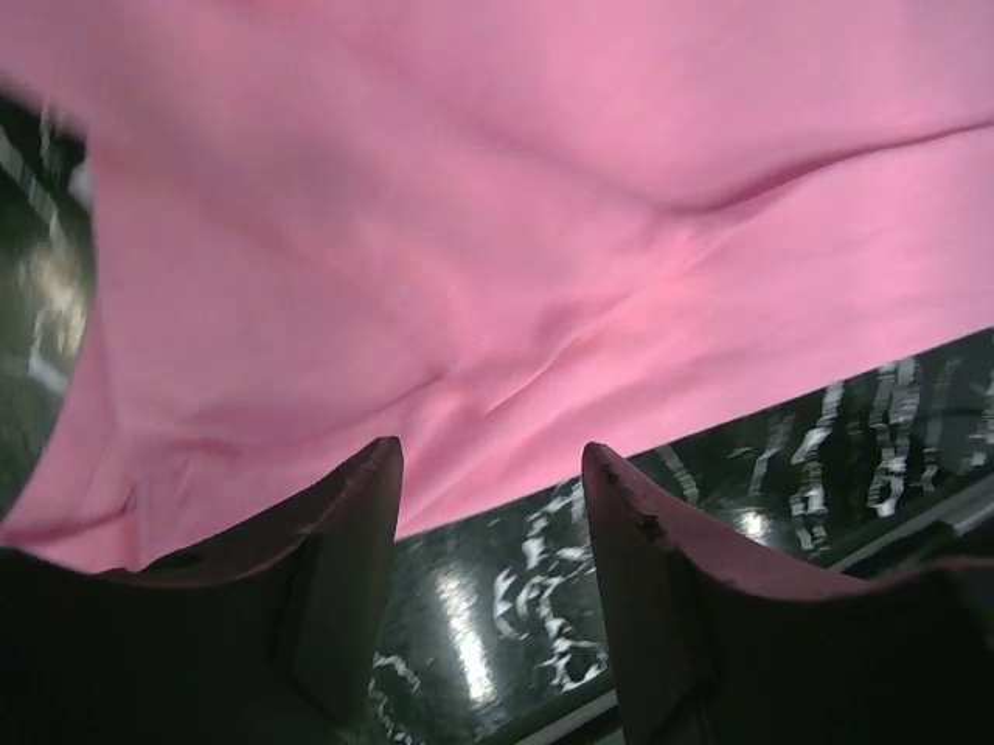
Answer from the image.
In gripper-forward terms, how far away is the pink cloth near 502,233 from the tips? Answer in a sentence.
The forward offset of the pink cloth near 502,233 from the gripper's fingertips along the tool axis is 85 millimetres.
